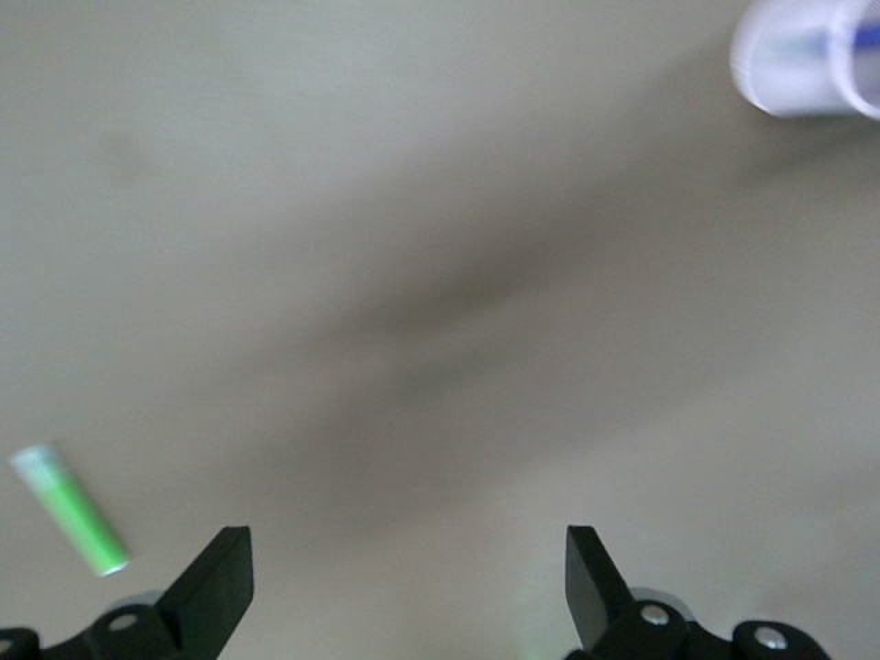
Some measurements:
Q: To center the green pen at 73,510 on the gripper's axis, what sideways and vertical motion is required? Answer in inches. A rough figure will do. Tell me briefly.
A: You'd move 12 inches left and 4 inches down.
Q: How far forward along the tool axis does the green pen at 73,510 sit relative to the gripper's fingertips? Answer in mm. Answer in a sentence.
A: Measured along the approach axis, the fingertips are short of the green pen at 73,510 by 280 millimetres.
